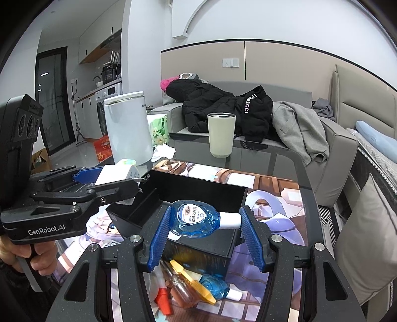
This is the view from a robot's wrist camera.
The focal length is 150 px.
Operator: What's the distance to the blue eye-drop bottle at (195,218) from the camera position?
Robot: 10.6 cm
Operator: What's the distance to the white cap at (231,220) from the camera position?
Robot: 11.1 cm
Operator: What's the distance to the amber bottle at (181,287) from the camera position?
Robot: 13.6 cm
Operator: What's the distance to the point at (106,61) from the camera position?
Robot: 168.5 cm
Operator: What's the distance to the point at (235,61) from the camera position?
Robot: 119.3 cm
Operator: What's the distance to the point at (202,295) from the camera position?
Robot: 12.7 cm
